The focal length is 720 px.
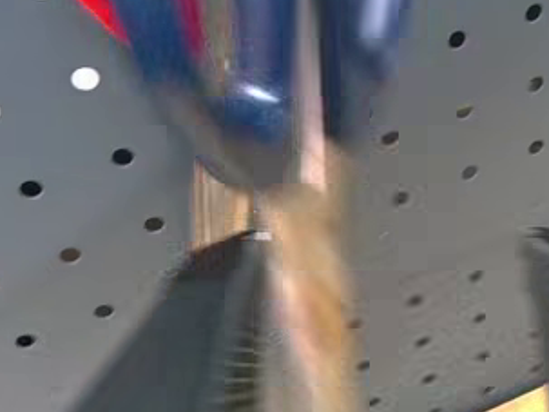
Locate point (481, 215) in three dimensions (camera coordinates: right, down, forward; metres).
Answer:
(0.072, 0.003, 0.243)

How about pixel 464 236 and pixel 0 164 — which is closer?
pixel 0 164

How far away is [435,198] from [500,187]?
2.5 centimetres

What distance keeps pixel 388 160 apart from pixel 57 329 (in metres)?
0.115

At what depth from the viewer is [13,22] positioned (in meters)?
0.164

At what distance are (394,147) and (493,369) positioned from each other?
13.8 centimetres

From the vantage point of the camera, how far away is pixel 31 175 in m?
0.191

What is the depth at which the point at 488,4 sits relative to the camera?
0.192m

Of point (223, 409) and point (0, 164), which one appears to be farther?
point (0, 164)

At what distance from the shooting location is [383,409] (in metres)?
0.300

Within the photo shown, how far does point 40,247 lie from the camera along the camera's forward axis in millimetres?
206

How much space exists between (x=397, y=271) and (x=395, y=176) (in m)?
0.043

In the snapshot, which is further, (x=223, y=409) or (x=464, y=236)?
(x=464, y=236)

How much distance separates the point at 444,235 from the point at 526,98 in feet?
0.181

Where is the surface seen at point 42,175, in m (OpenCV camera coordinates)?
(-0.060, -0.008, 0.191)

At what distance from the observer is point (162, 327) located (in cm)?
7.7

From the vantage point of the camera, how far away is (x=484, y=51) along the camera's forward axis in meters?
0.201

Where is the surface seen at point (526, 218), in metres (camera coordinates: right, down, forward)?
(0.091, 0.005, 0.250)

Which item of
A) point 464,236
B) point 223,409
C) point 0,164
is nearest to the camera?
point 223,409

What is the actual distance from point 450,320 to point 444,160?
0.262 ft

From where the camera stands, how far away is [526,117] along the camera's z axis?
221mm

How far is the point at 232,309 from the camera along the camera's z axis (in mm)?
77

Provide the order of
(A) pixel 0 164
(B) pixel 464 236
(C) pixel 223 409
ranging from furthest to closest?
(B) pixel 464 236 → (A) pixel 0 164 → (C) pixel 223 409
